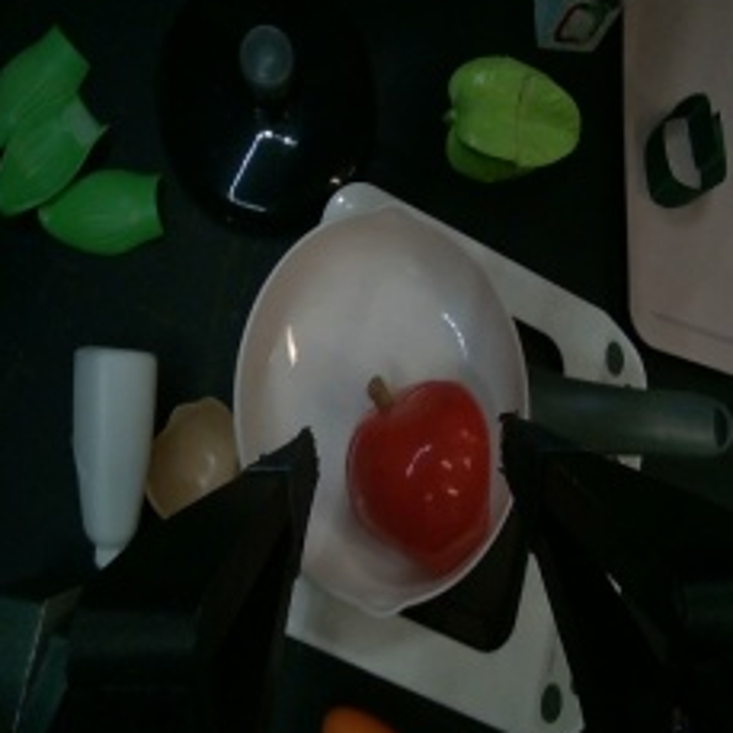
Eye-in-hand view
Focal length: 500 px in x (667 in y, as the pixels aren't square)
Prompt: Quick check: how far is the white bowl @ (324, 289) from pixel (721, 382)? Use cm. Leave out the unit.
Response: 24.8

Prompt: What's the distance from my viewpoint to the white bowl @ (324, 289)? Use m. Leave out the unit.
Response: 0.206

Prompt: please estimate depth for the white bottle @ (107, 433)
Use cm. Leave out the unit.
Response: 19.5

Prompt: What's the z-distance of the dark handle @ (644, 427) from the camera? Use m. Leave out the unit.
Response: 0.207

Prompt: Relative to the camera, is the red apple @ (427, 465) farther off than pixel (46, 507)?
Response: nope

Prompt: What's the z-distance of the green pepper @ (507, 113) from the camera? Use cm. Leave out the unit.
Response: 26.1

